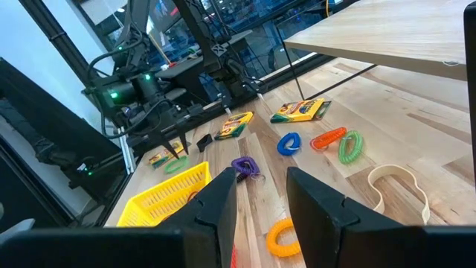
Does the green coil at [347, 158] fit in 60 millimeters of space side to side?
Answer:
yep
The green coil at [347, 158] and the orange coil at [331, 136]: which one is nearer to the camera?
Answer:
The green coil is the nearer one.
